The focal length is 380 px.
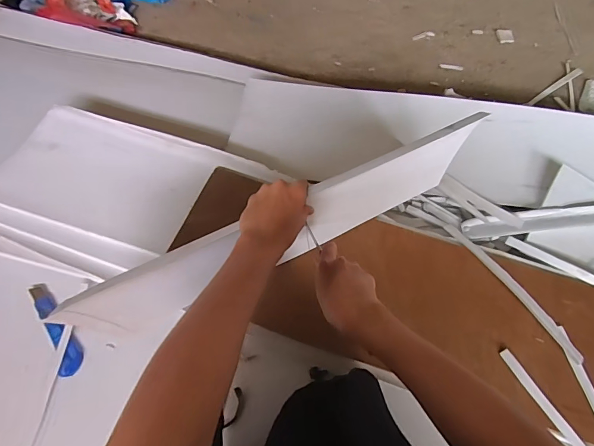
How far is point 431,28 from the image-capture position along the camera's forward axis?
3.368 ft

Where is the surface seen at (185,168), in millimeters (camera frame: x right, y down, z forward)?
(-198, -102, 715)

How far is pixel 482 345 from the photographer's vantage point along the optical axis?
1.851ft

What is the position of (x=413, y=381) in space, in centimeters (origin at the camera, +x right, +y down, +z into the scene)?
(10.4, 13.6, 34.4)

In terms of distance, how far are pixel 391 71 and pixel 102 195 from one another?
731mm

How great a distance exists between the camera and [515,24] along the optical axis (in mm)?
1015

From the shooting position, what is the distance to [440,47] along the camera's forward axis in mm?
993

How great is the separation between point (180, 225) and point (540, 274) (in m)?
0.596

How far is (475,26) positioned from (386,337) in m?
1.044

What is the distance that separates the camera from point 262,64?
3.222 feet

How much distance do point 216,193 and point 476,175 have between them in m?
0.511

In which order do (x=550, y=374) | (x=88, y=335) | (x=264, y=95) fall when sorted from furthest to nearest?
(x=264, y=95) > (x=88, y=335) > (x=550, y=374)

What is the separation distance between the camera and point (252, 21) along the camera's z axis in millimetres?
1055

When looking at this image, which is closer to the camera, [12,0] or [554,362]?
[554,362]

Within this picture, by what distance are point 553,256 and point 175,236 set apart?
0.625 metres

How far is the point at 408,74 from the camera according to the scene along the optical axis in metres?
0.959

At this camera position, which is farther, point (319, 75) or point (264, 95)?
point (319, 75)

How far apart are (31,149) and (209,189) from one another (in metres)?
0.326

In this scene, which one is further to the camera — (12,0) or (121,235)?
(12,0)

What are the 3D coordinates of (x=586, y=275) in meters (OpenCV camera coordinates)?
(0.467, 0.085, 0.583)

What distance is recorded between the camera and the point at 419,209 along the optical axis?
2.306 ft

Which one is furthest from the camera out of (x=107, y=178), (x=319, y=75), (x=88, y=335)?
(x=319, y=75)

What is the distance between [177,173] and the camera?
2.340ft
